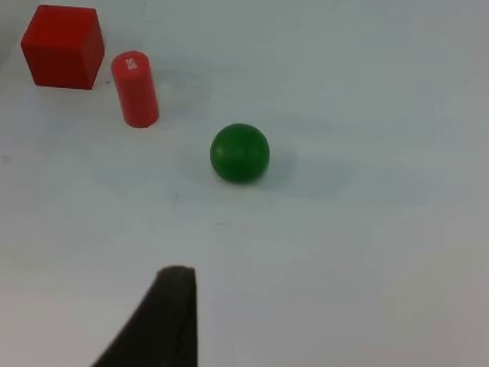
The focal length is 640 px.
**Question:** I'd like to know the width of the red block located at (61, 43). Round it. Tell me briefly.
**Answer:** That'd be about 3 in.

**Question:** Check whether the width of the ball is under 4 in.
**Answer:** Yes.

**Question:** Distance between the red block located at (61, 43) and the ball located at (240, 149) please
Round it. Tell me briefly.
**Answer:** Around 7 in.

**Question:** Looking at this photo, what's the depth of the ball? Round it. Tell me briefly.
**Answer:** 17 in, roughly.

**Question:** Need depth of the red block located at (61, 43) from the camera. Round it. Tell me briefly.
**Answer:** I'd estimate 20 in.

